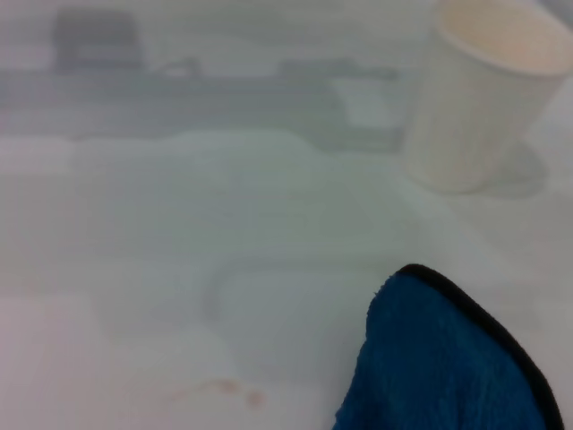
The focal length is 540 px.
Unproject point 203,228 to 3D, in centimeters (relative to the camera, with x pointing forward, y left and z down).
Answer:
(28.5, 4.7, 0.7)

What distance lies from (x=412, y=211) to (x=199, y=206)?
12.0 cm

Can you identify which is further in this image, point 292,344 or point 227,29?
point 227,29

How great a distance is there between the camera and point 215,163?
31.8cm

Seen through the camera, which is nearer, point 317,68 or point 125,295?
point 125,295

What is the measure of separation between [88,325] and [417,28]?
0.35 meters

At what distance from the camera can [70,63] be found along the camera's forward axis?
1.190 ft

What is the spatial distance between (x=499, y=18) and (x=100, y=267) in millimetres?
235

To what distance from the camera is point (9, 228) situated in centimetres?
27.2

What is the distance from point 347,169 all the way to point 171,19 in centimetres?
19.3

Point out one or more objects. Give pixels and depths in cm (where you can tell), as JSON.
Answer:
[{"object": "bench", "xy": [134, 224], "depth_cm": 28.2}, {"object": "rag", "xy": [443, 363]}]

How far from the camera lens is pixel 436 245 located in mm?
297

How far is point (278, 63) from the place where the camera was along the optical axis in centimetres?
39.1

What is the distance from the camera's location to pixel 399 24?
1.469ft

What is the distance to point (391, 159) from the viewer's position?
0.34m

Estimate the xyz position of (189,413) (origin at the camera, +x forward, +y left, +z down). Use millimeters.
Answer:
(223, 42, 80)

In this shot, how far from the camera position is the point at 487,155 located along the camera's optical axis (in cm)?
29.5
